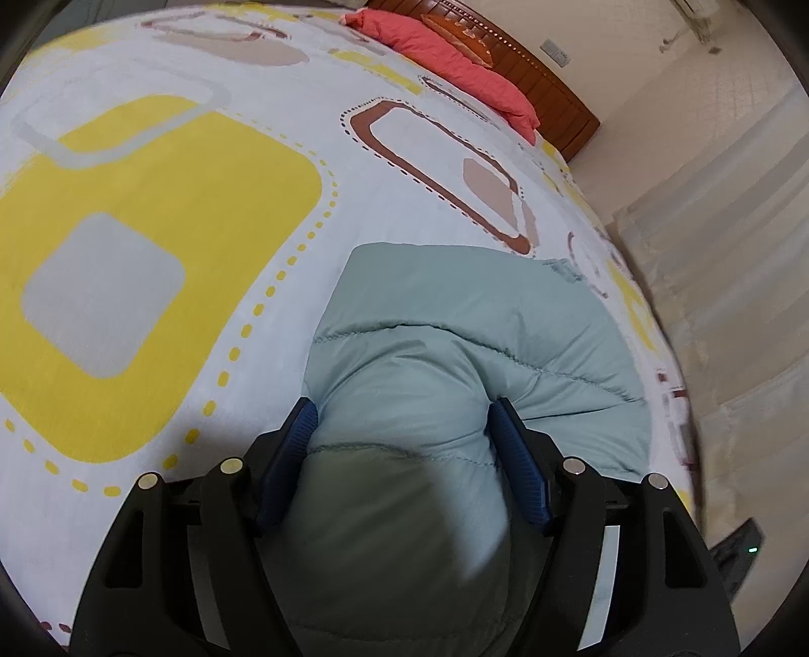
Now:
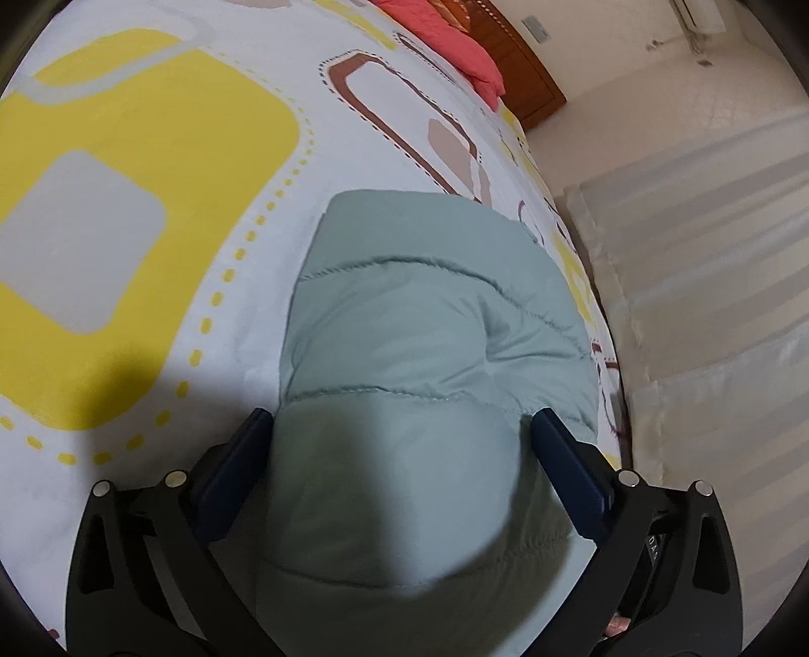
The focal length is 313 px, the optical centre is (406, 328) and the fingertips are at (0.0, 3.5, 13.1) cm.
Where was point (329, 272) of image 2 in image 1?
[340, 335]
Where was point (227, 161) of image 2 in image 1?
[246, 218]
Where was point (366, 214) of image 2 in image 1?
[382, 270]
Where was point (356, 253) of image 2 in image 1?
[366, 315]
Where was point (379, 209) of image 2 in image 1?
[395, 264]
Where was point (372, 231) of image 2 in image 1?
[385, 288]
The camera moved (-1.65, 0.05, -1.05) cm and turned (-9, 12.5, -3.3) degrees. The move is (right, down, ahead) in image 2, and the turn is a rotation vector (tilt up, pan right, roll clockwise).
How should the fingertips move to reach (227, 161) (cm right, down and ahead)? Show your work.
Same point in image 1: (246, 218)
Lens distortion: too large to triangulate
Depth ≈ 11.2 cm
Right of the camera ≈ -8.2 cm
Down from the camera ≈ -7.7 cm
Offset = (right, down, depth) - fingertips = (-8.2, -7.7, 11.2) - (0.0, 3.5, 13.1) = (-8.2, -11.2, -1.9) cm
Between the fingers? no
